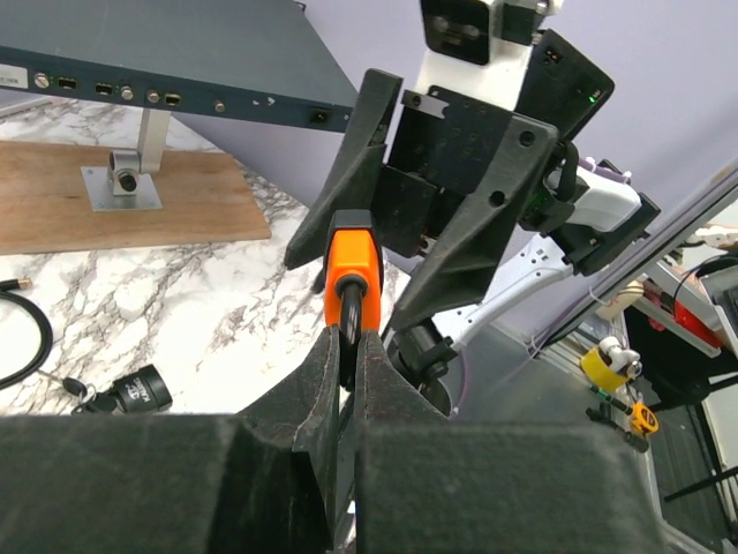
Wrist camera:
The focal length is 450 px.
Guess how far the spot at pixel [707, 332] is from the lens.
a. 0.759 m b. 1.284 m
b
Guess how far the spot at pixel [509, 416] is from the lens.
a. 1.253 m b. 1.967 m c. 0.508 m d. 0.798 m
d
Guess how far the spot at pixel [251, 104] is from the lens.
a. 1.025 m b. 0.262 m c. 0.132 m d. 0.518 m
d
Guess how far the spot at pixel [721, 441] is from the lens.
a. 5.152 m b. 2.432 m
b
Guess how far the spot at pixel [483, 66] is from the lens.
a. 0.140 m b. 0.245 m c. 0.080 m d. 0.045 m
b
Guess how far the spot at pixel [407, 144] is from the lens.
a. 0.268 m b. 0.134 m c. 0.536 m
a
